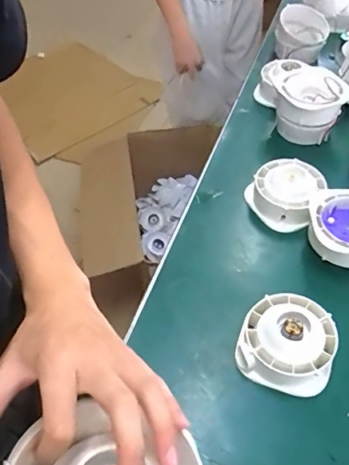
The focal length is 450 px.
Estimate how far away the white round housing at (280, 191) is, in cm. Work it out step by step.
Endpoints: (304, 161), (270, 229)
Actual size ≈ 14.3 cm
Apparent size = √((304 - 270)² + (229 - 161)²) = 76 px
Depth = focal length · actual size / apparent size = 450 · 14.3 / 76 = 84.7 cm
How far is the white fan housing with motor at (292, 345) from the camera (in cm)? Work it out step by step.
Endpoints: (241, 327), (334, 358)
Actual size ≈ 14.4 cm
Apparent size = √((334 - 241)² + (358 - 327)²) = 98 px
Depth = focal length · actual size / apparent size = 450 · 14.4 / 98 = 66.1 cm
